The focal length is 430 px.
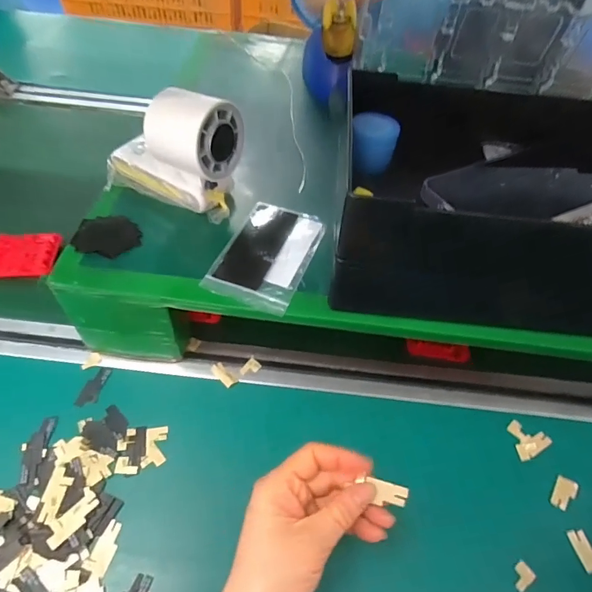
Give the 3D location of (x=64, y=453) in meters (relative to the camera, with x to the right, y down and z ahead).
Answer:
(-0.190, 0.129, 0.355)

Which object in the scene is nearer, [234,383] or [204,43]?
[234,383]

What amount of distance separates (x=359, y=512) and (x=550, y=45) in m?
0.357

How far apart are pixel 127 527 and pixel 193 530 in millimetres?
50

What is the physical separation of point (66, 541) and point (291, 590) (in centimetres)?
18.0

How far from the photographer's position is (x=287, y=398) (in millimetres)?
397

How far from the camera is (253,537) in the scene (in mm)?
258

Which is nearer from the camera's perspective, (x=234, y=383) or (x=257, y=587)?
(x=257, y=587)

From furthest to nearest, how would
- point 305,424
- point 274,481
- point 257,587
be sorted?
1. point 305,424
2. point 274,481
3. point 257,587

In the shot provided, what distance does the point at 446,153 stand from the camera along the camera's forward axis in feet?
1.415

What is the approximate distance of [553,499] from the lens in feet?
1.182

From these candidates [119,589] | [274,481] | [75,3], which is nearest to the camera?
[274,481]

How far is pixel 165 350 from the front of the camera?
0.391 m

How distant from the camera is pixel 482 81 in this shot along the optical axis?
34.9 centimetres

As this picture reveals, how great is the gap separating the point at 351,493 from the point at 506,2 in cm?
34.6

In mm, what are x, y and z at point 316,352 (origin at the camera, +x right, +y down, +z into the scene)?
(21, 57, 429)

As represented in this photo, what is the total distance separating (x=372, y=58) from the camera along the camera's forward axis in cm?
34.0

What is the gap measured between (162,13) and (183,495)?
5.804ft

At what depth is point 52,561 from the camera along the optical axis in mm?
308

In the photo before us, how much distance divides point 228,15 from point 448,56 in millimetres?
1557

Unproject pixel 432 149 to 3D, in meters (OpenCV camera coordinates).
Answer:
(0.138, -0.148, 0.438)

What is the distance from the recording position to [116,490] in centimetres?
34.1
